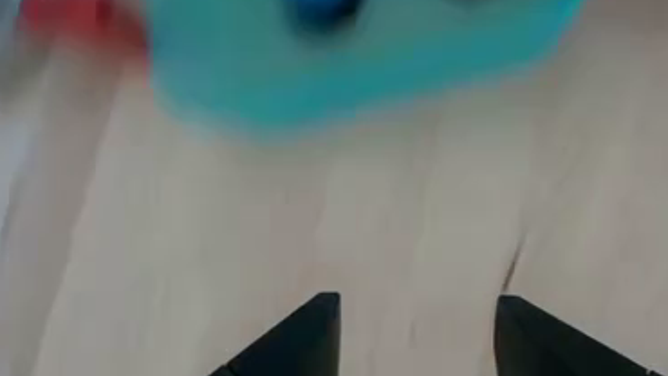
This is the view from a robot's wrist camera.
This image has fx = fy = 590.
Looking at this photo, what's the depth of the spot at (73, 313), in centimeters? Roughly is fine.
33 cm.
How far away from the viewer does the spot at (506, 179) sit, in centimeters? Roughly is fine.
28 cm.
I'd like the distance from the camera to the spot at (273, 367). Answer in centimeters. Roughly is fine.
7 cm.
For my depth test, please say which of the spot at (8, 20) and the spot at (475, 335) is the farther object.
The spot at (8, 20).
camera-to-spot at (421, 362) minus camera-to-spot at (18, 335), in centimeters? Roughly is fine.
-7 cm.
